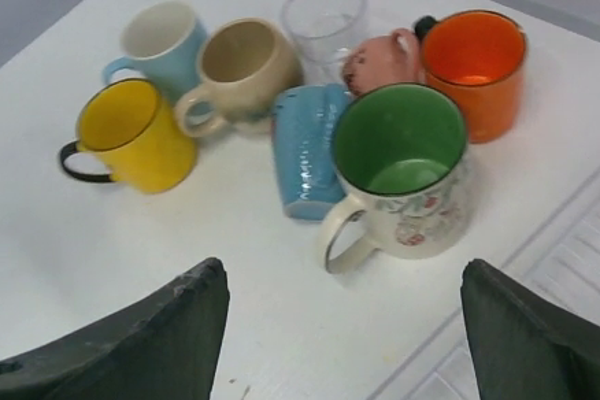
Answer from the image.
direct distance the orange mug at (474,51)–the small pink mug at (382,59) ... 8.5 cm
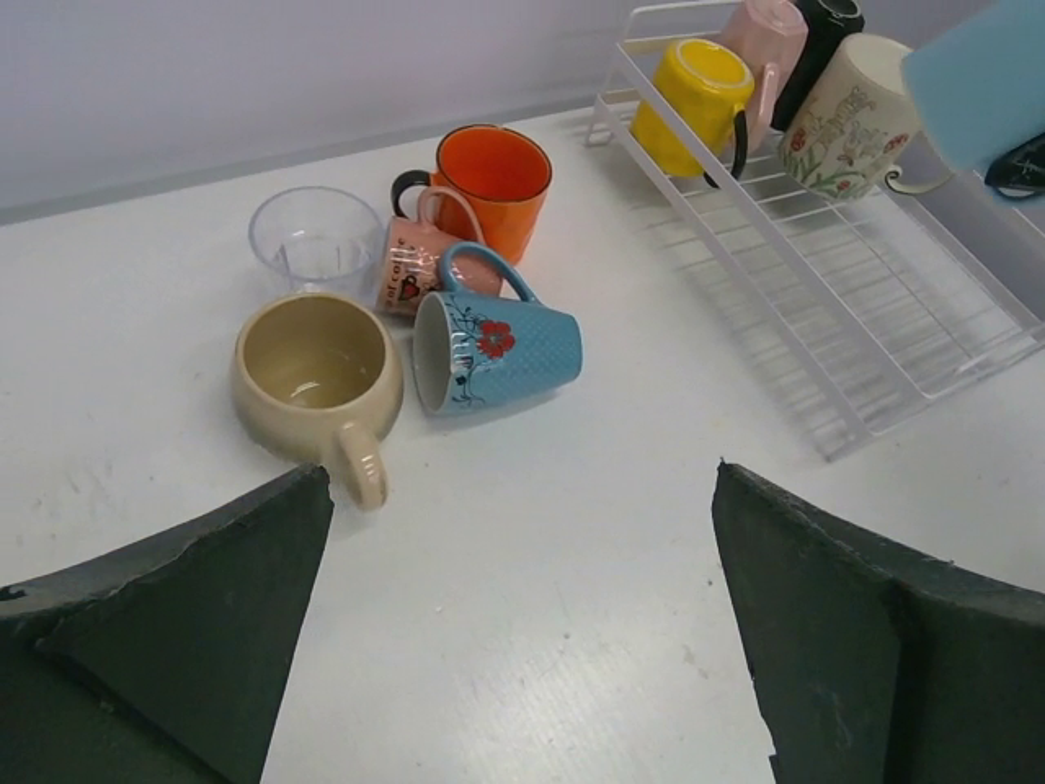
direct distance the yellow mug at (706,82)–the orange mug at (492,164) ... 18.7 cm
